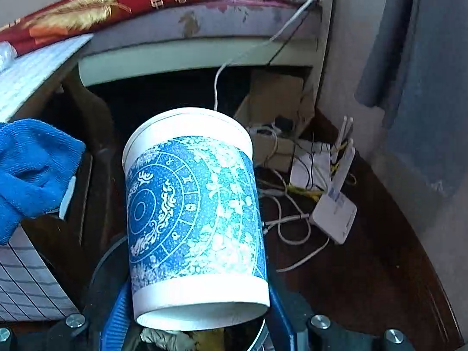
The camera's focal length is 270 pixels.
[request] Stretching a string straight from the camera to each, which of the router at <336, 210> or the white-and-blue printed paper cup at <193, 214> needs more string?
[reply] The router.
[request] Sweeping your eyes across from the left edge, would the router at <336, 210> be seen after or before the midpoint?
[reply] After.
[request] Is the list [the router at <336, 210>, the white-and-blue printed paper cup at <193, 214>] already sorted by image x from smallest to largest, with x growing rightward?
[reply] No.
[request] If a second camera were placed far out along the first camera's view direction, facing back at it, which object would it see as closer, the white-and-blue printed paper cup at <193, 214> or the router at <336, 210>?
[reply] The router.
